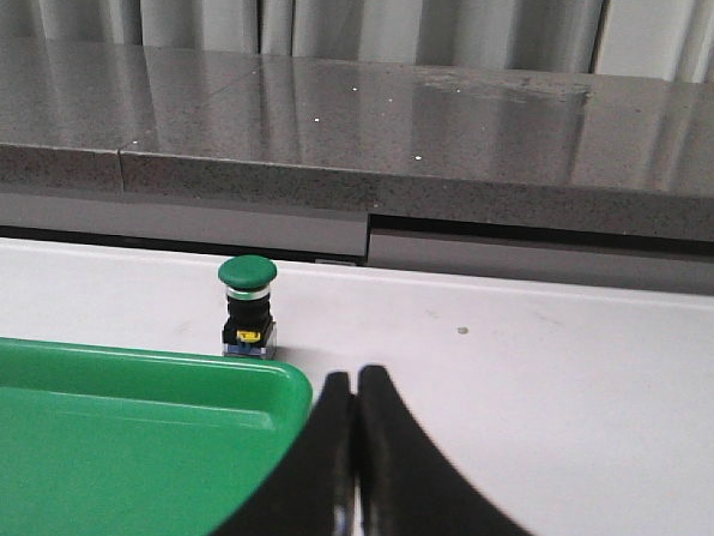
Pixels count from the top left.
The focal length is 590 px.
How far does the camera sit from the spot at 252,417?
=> Depth: 14.6 inches.
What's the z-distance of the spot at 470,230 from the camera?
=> It's about 21.3 inches away.
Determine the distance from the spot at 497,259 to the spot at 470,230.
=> About 1.5 inches apart.
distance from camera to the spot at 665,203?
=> It's roughly 19.5 inches from the lens.
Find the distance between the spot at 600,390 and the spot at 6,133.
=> Around 21.7 inches.
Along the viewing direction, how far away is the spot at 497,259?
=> The spot at 497,259 sits about 21.6 inches away.
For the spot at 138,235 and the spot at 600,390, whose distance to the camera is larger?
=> The spot at 138,235 is further away.
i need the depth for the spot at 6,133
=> I'd say 21.4 inches.
